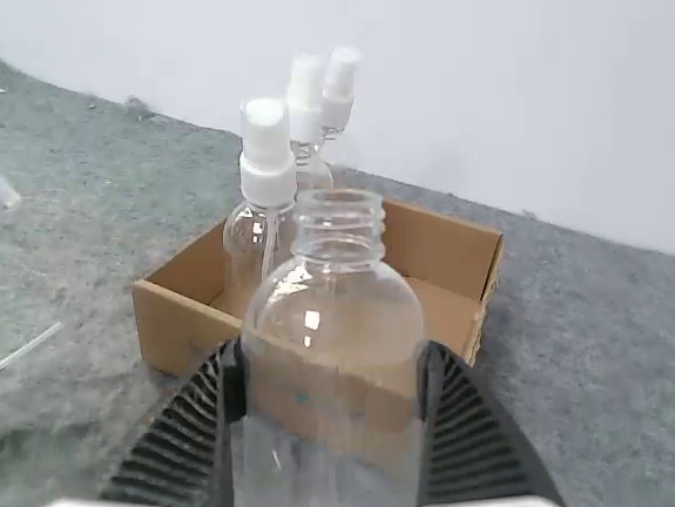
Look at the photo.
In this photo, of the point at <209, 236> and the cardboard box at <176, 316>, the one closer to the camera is the cardboard box at <176, 316>.
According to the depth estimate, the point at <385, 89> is 456 millimeters from the camera.
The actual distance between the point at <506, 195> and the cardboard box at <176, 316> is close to 312 millimeters.
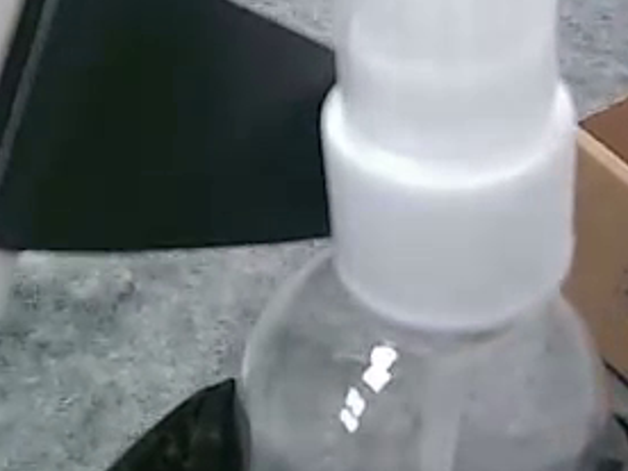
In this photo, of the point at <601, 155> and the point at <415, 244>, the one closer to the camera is the point at <415, 244>.
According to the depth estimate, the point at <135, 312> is 278 millimeters from the camera.
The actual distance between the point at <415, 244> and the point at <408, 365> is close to 16 millimeters.
